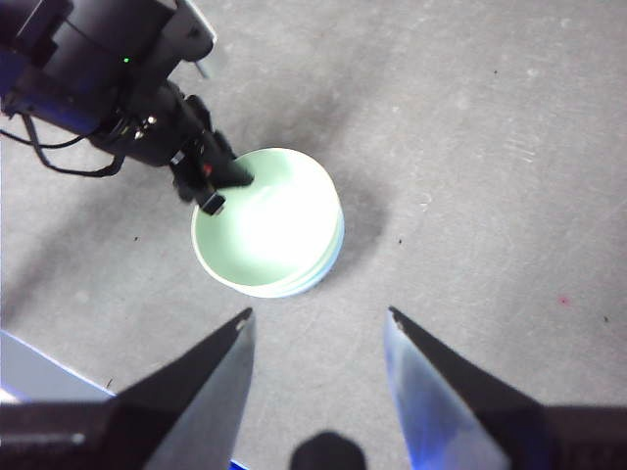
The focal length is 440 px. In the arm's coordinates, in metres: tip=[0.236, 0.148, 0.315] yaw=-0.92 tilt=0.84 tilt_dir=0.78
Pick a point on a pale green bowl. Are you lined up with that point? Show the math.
Pale green bowl: pixel (272, 232)
Going straight down, the gripper lands at: (362, 410)
Gap right in the picture ≈ -0.083 m
Gap up in the picture ≈ 0.161 m
Picture right, in the arm's axes = (cos(yaw), sin(yaw)) = (cos(-0.92), sin(-0.92)) = (0.606, -0.796)
Picture up, in the arm's axes = (-sin(yaw), cos(yaw)) = (0.796, 0.606)
Move = gap right × picture right + gap up × picture up = -0.083 × (0.606, -0.796) + 0.161 × (0.796, 0.606) = (0.078, 0.164) m
New position = tip + move = (0.236, 0.148) + (0.078, 0.164) = (0.314, 0.312) m
Length of the move = √(0.078² + 0.164²) = 0.182 m
Lined up (within 0.02 m)? 0.182 ≥ 0.02, so no
